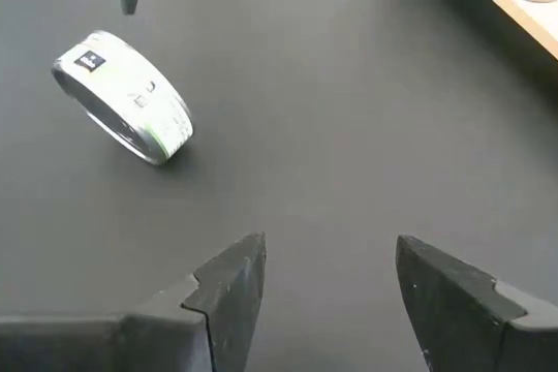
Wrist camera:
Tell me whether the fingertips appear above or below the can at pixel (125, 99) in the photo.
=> below
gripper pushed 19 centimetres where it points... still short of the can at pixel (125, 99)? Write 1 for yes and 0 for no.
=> 0
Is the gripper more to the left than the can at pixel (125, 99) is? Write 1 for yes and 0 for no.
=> 0
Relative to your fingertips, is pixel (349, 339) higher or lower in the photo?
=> lower
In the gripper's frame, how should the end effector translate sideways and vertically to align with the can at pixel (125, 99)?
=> 10.6 centimetres left, 3.8 centimetres up
